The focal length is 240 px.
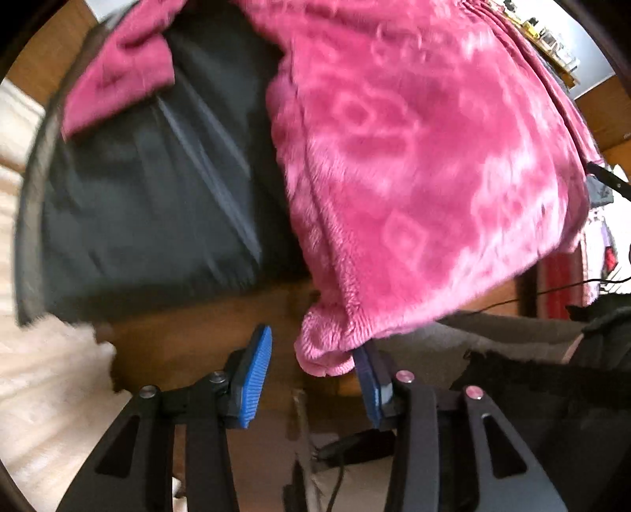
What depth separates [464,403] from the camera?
0.061 metres

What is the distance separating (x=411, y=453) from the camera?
0.145 feet

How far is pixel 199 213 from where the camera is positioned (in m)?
0.195

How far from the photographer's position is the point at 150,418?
2.12 inches

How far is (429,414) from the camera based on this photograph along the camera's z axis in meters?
0.057

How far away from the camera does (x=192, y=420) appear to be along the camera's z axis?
5.6 cm

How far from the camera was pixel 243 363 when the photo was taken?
0.090 meters

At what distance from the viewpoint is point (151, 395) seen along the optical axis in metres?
0.064

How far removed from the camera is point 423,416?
57mm
